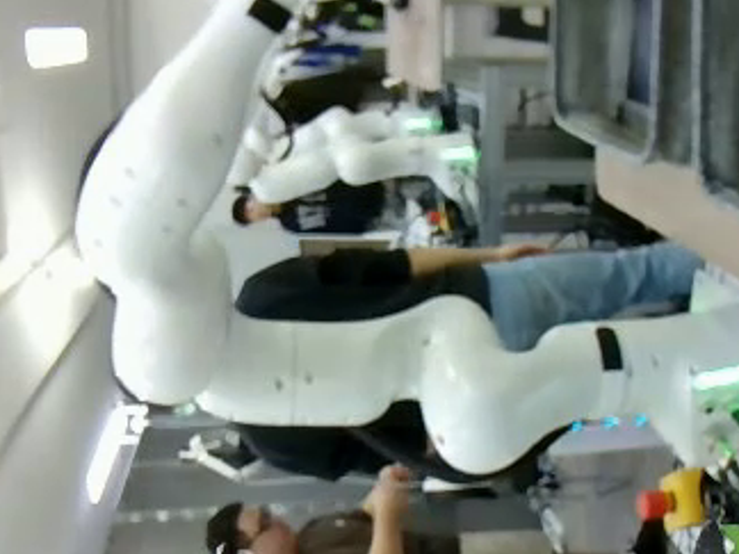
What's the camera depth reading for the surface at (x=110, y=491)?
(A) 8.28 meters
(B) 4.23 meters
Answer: B
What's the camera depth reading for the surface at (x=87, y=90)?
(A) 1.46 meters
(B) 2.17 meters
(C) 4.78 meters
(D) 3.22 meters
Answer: C
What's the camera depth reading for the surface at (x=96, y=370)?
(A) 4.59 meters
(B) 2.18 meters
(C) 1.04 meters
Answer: A
